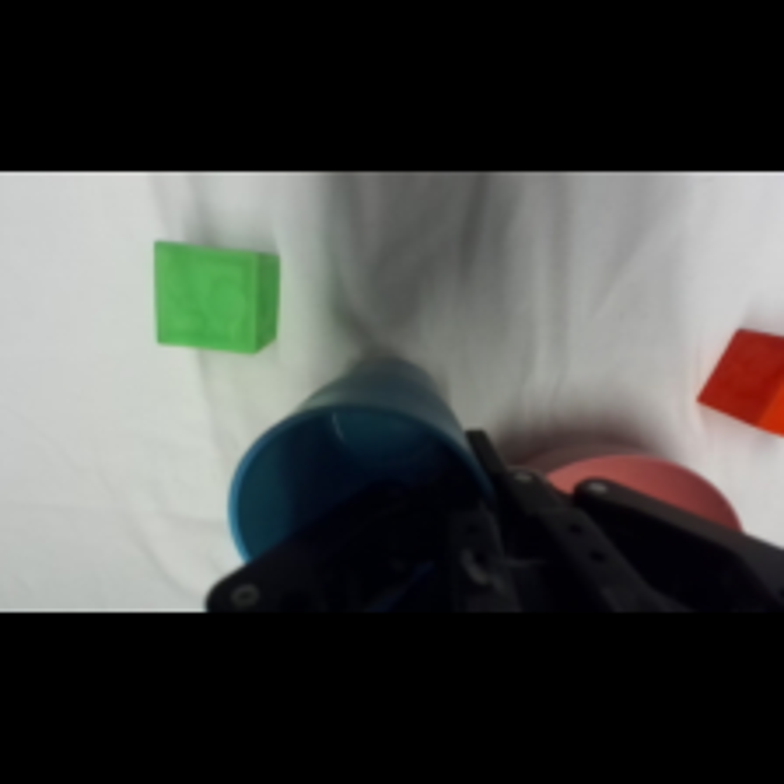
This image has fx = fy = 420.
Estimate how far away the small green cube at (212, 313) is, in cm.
22.9
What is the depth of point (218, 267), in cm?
23.2
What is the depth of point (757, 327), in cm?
29.1
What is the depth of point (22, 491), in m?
0.322
